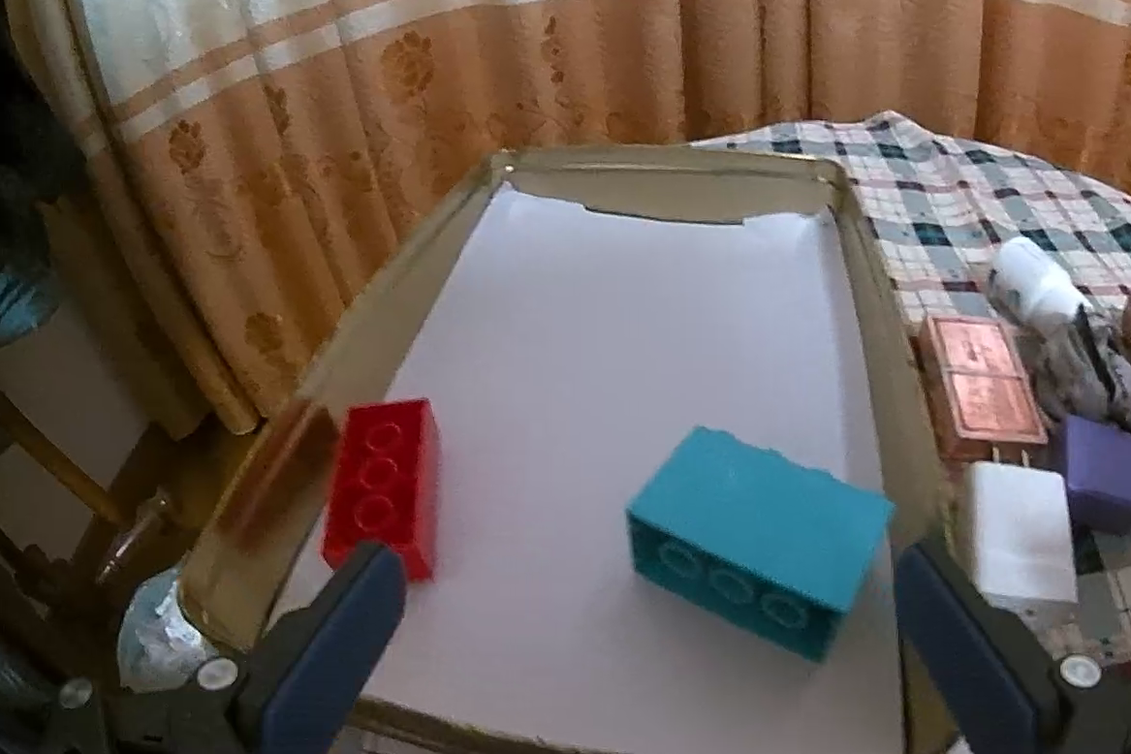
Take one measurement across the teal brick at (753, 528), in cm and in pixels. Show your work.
Real size ≈ 4.8 cm
Edges: (713, 613), (787, 458)
Apparent size = sqrt((787 - 713)^2 + (613 - 458)^2) = 172 px
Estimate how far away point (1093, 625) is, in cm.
14.6
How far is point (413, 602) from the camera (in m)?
0.164
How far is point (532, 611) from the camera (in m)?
0.164
